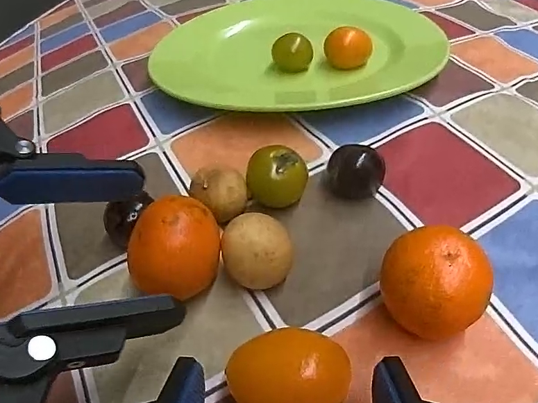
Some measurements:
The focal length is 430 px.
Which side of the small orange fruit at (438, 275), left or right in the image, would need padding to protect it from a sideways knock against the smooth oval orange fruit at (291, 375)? left
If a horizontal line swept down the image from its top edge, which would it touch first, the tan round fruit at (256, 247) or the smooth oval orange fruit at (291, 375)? the tan round fruit
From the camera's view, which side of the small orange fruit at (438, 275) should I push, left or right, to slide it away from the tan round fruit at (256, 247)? left
